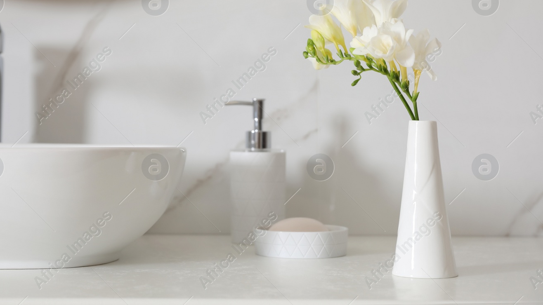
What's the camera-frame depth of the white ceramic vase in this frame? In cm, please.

87.7 cm

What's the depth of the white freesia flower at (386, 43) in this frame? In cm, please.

86.2 cm

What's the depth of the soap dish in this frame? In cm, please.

96.2 cm

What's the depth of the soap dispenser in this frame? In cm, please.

107.5 cm

